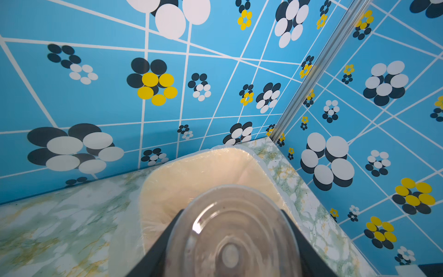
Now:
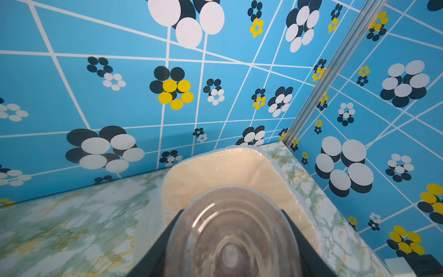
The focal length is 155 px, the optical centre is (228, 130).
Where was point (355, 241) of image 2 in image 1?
[336, 232]
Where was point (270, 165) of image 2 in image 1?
[257, 166]
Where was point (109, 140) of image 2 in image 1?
[81, 139]
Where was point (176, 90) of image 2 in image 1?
[158, 84]
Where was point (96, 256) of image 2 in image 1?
[68, 267]
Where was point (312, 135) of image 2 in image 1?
[299, 131]
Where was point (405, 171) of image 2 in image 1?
[383, 166]
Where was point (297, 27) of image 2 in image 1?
[286, 22]
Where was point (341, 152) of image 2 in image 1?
[325, 148]
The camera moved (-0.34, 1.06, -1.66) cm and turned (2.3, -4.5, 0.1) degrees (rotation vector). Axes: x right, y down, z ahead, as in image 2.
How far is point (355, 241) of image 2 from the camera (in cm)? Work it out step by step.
Same point in image 1: (336, 232)
Lens distortion: small, but non-square pixels can throw off triangulation
Depth ≈ 52.8 cm
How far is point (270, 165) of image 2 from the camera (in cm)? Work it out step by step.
Same point in image 1: (257, 166)
Lens distortion: small
With the camera's turn undone = (257, 166) rotated by (-2.3, 4.5, -0.1) degrees = (270, 173)
Shift in y = 173 - 165 = 8 px, too small to triangulate
Depth ≈ 31.0 cm
